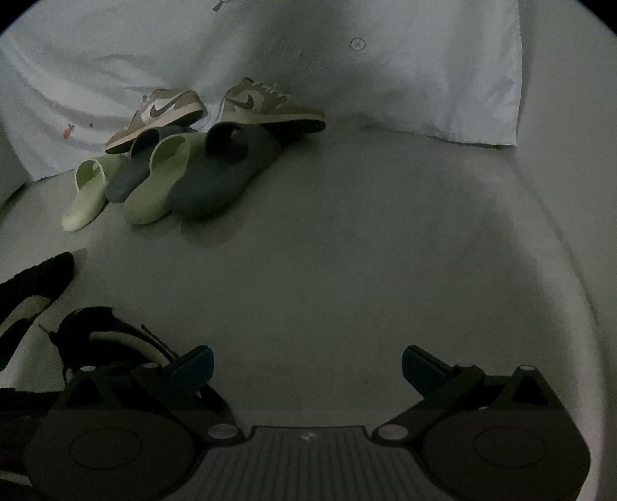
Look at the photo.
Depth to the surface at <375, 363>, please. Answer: 23.5 centimeters
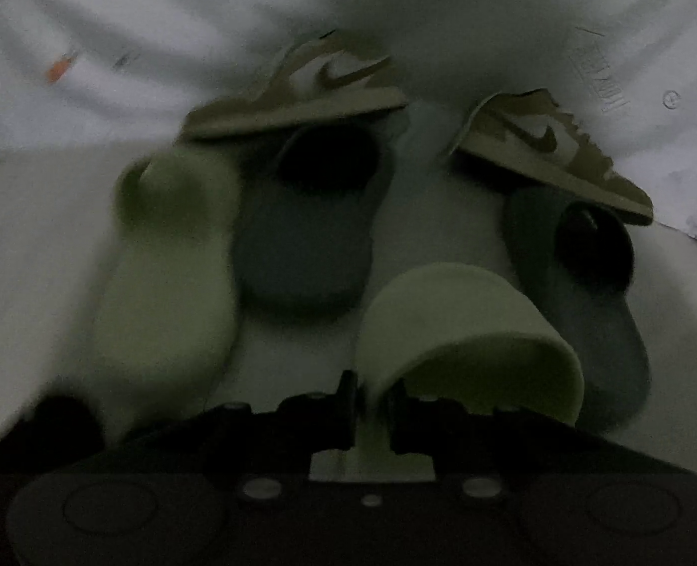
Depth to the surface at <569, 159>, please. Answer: 31.7 centimeters
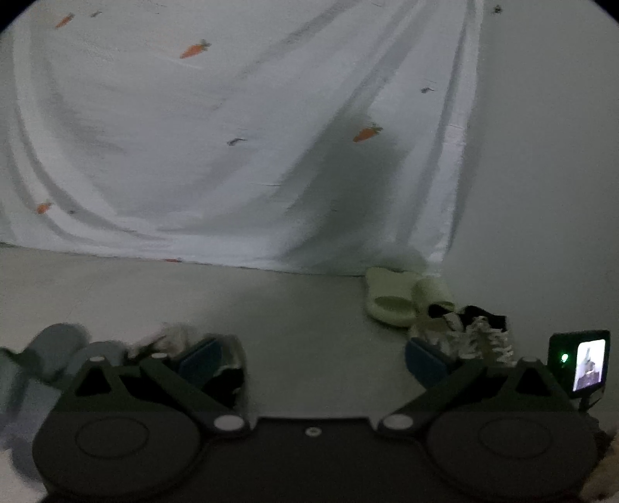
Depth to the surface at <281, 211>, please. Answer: 68.6 centimeters
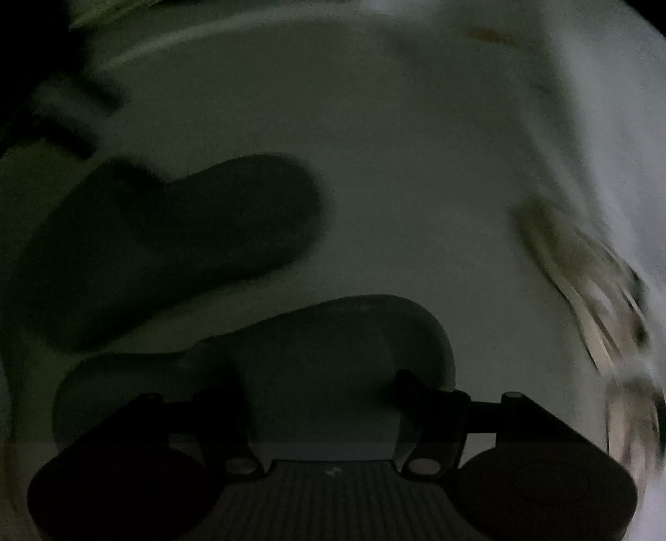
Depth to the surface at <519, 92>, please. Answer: 32.7 centimeters
